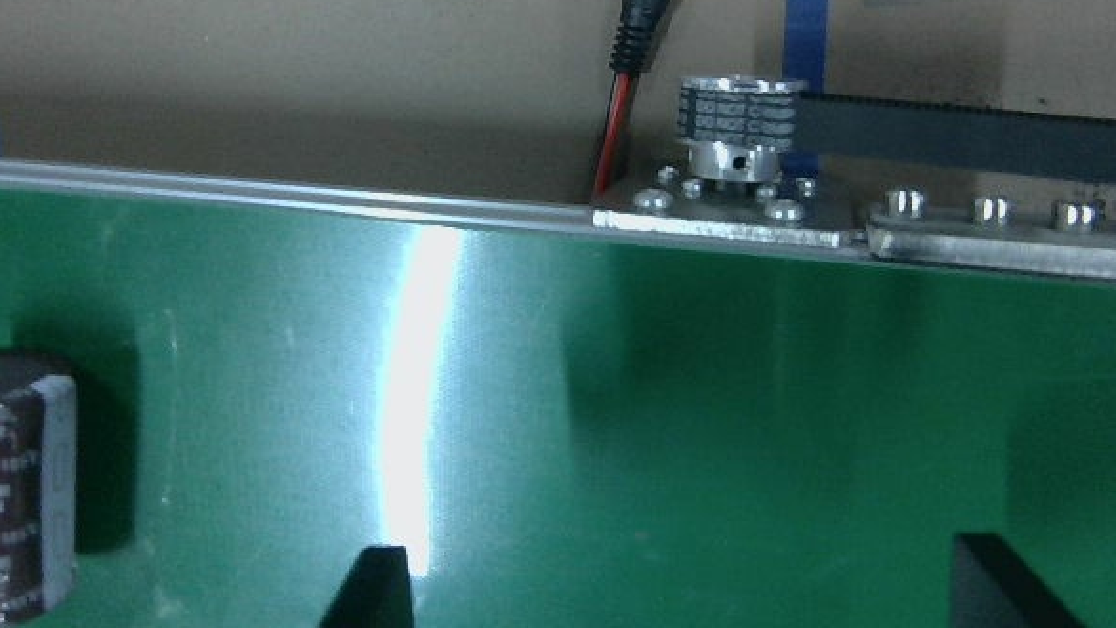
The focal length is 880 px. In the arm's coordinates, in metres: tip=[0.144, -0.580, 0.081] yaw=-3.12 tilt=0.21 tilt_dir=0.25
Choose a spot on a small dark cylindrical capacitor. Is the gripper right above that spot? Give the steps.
Small dark cylindrical capacitor: at (35, 384)
Going straight down, the gripper lands at: (684, 525)
Gap right in the picture ≈ -0.128 m
Gap up in the picture ≈ 0.027 m
Picture right, in the arm's axes = (cos(yaw), sin(yaw)) = (cos(-3.12), sin(-3.12)) = (-1.000, -0.022)
Picture up, in the arm's axes = (-sin(yaw), cos(yaw)) = (0.022, -1.000)
Move = gap right * picture right + gap up * picture up = -0.128 * (-1.000, -0.022) + 0.027 * (0.022, -1.000) = (0.129, -0.024) m
Goal = tip + move = (0.144, -0.580) + (0.129, -0.024) = (0.273, -0.604) m
Length of the move = sqrt(0.129^2 + (-0.024)^2) = 0.131 m
Lined up (within 0.02 m)? 0.131 >= 0.02, so no
